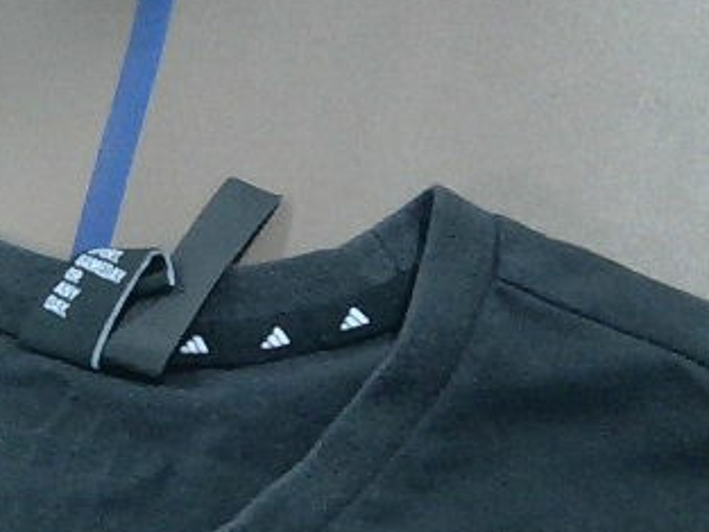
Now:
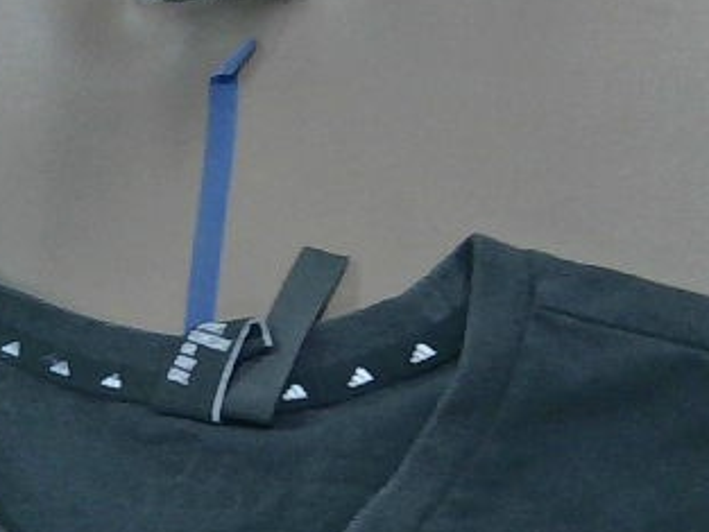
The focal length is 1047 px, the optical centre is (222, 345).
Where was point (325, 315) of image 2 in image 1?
[243, 259]
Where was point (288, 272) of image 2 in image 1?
[207, 203]
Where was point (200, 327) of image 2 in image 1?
[92, 251]
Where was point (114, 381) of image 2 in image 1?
out of view
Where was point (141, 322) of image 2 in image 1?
[20, 237]
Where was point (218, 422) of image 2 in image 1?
[97, 368]
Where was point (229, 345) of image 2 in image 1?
[124, 277]
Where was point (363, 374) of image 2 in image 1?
[280, 335]
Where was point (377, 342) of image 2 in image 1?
[302, 299]
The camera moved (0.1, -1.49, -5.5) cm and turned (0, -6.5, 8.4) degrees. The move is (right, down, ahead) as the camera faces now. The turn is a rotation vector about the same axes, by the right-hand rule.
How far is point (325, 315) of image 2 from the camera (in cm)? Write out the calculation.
In image 1: (243, 259)
Lens distortion: small
With the camera's turn undone = (243, 259) rotated by (0, 6.5, -8.4) degrees = (349, 247)
Parallax in y = 247 − 315 = -68 px
Pixels from centre = 247 − 345 = -98 px
Depth = (focal length × move down − pixels from centre × move ahead) / parallax = (1047 × (-1.49) − (-98) × (-5.5)) / (-68) = (-1560.03 − 539) / (-68) = -2099.03 / (-68) = 30.9 cm
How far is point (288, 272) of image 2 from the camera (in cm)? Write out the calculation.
In image 1: (207, 203)
Lens distortion: small
With the camera's turn undone = (207, 203) rotated by (0, 6.5, -8.4) degrees = (305, 197)
Parallax in y = 197 − 272 = -75 px
Pixels from centre = 197 − 345 = -148 px
Depth = (focal length × move down − pixels from centre × move ahead) / parallax = (1047 × (-1.49) − (-148) × (-5.5)) / (-75) = (-1560.03 − 814) / (-75) = -2374.03 / (-75) = 31.7 cm
